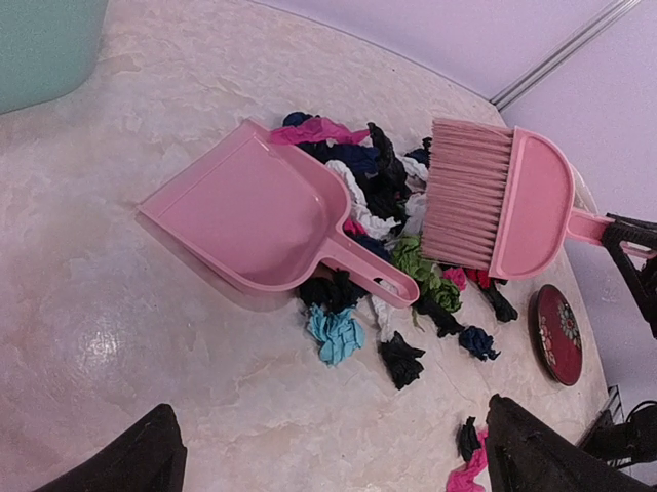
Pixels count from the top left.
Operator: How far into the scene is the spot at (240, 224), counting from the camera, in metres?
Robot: about 0.273 m
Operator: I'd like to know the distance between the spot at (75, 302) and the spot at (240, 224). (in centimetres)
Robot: about 13.6 cm
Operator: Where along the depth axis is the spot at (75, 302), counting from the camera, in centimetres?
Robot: about 18.5 cm
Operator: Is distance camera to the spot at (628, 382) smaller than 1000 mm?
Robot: yes
